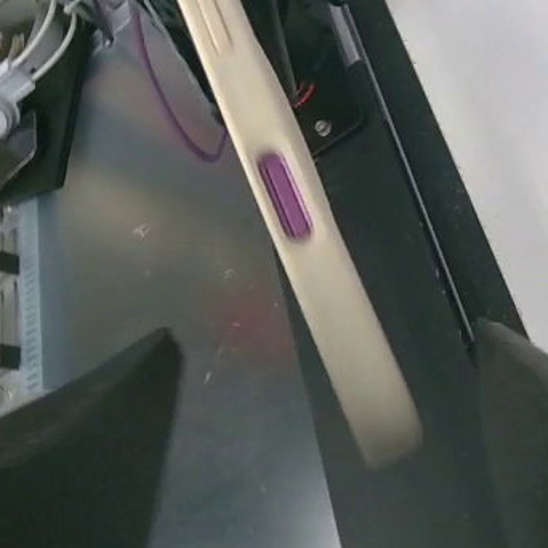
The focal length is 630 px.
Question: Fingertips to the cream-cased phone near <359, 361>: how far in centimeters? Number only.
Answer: 4

